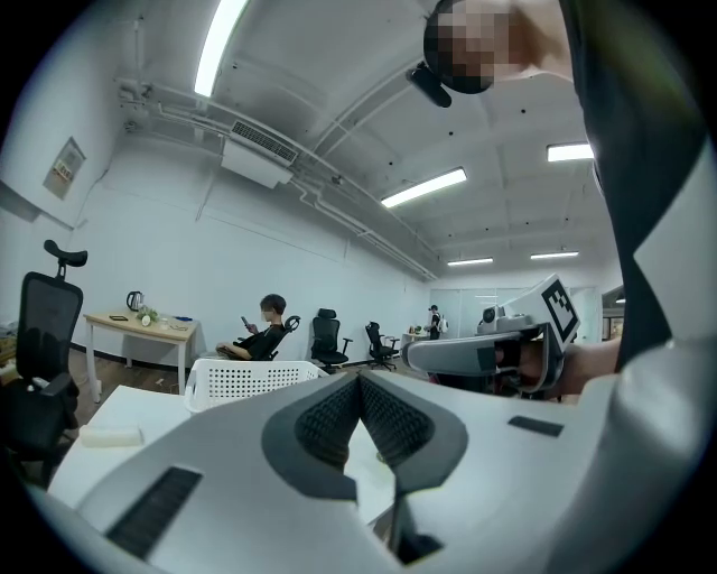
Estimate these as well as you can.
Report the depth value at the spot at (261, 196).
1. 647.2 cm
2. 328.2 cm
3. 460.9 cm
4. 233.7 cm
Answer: 4. 233.7 cm
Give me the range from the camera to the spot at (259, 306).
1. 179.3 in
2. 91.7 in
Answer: 2. 91.7 in
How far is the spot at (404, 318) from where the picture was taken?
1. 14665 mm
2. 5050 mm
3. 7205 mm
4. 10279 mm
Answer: 2. 5050 mm
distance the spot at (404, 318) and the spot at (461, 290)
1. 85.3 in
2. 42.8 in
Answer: 1. 85.3 in
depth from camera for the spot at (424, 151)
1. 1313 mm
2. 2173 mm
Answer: 2. 2173 mm
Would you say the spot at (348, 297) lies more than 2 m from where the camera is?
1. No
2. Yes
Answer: 2. Yes
